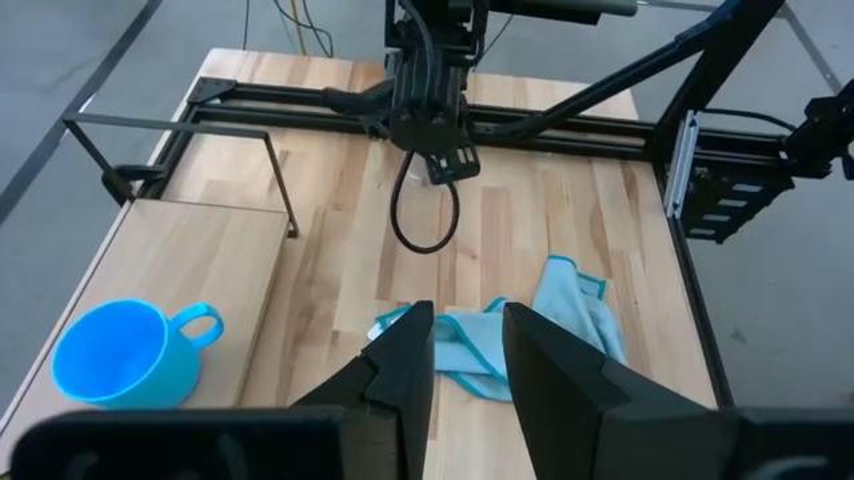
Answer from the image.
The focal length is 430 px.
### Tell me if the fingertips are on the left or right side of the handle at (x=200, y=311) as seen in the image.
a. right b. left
a. right

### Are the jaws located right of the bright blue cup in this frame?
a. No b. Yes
b. Yes

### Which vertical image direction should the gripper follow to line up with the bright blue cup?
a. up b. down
b. down

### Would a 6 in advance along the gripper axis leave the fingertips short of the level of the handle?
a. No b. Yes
b. Yes

